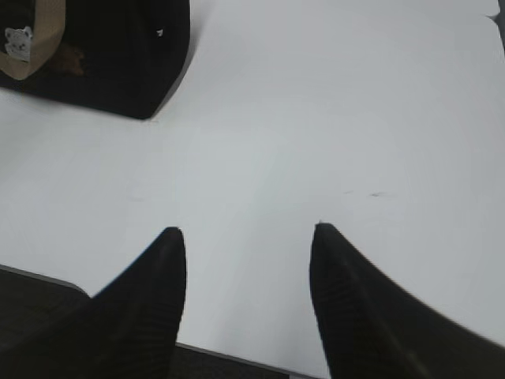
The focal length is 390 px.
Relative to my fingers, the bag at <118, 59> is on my left.
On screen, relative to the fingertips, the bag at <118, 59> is higher.
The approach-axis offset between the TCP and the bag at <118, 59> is 29 centimeters.
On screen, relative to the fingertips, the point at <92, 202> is higher.
